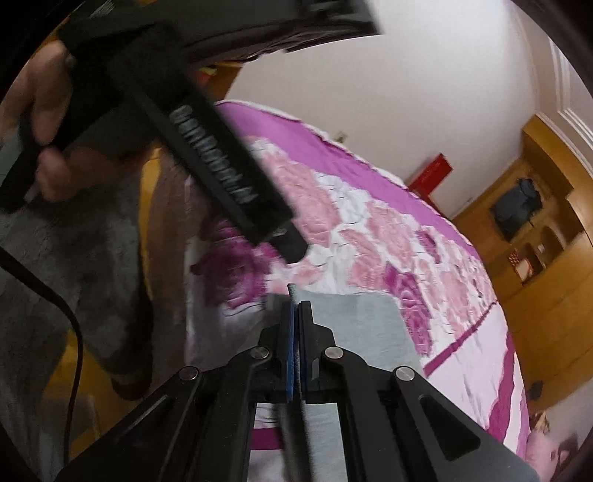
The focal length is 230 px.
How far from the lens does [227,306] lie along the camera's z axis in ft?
0.41

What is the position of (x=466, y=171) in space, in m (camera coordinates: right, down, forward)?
(1.992, -0.898, 1.996)

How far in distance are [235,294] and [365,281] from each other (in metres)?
0.13

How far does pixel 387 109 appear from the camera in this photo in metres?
1.31

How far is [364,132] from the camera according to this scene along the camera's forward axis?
1471mm

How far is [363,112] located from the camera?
4.339 ft

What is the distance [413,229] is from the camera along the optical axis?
0.40 metres

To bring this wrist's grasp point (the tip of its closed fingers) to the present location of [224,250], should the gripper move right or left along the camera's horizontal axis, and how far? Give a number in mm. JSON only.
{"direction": "left", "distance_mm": 47}

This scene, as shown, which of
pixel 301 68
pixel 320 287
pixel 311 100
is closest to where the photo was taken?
pixel 320 287

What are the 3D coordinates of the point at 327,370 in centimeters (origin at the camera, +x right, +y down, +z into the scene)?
(1.0, 4.1, 6.8)

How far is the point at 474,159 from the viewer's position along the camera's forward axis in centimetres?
184.8

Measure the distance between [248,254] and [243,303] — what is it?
0.04 m

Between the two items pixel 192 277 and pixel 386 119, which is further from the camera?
pixel 386 119

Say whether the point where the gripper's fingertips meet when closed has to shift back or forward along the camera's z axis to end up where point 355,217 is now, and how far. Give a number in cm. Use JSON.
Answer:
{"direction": "forward", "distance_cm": 14.6}

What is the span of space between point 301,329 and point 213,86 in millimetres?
1194

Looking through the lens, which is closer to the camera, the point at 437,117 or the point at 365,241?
the point at 365,241

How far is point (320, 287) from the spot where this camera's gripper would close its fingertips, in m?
0.05

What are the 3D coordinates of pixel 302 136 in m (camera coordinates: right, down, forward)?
(0.010, -0.177, 0.330)

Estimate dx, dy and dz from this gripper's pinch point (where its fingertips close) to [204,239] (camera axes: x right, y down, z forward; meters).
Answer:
(-0.063, -0.042, 0.016)

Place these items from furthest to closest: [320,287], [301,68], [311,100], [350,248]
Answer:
[311,100], [301,68], [350,248], [320,287]

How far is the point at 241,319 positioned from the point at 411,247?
314 millimetres

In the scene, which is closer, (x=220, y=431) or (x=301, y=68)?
(x=220, y=431)

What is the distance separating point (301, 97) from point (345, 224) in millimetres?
1297

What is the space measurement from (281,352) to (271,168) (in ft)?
0.63

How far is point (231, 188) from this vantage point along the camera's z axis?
0.06 meters

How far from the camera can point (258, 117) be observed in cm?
28.6

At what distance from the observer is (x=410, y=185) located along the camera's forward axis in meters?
1.91
